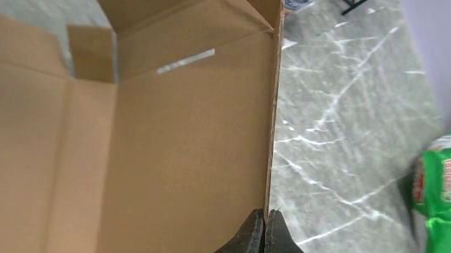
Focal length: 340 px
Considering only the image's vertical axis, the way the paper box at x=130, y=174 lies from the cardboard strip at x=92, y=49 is down.
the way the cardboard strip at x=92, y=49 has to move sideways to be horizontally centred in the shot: right.
